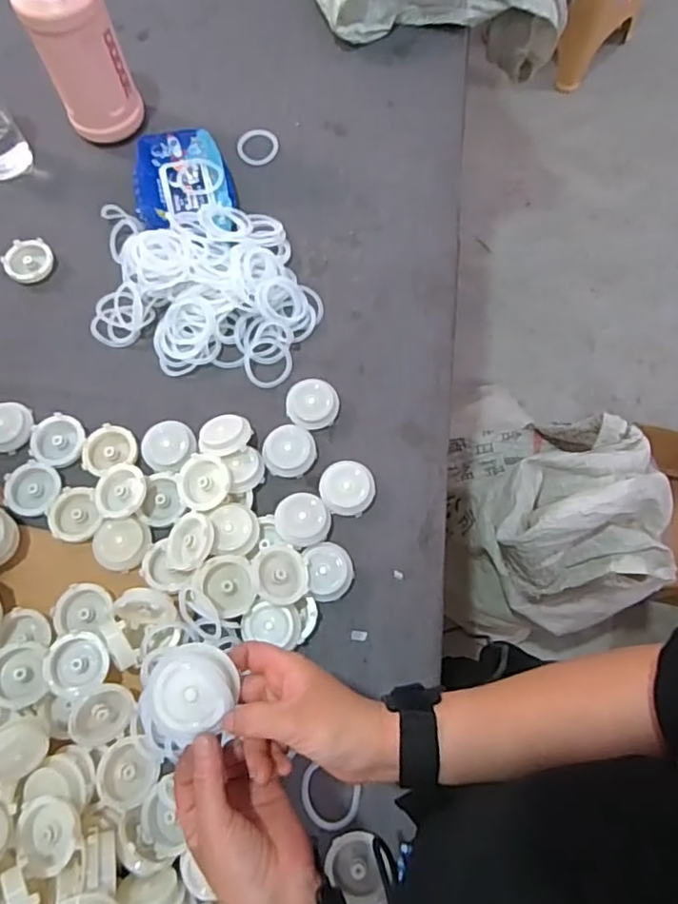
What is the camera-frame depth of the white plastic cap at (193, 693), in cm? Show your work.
Edge pixels: (186, 644), (186, 744)
Actual size parallel to the image plane: about 6.6 cm
Size in the image = 744 - 644 = 100 px
Focal length: about 600 px
Depth = focal length * actual size / size in the image = 600 * 6.6 / 100 = 39.6 cm
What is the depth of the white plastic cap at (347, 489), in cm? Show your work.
Edge pixels: (318, 488), (376, 488)
Actual size parallel to the image plane: about 6.2 cm
Size in the image = 376 - 318 = 58 px
Depth = focal length * actual size / size in the image = 600 * 6.2 / 58 = 64.1 cm
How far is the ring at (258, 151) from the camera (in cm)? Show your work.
Edge pixels: (236, 147), (279, 147)
Actual size parallel to the image plane: about 5.9 cm
Size in the image = 279 - 236 = 43 px
Depth = focal length * actual size / size in the image = 600 * 5.9 / 43 = 82.3 cm
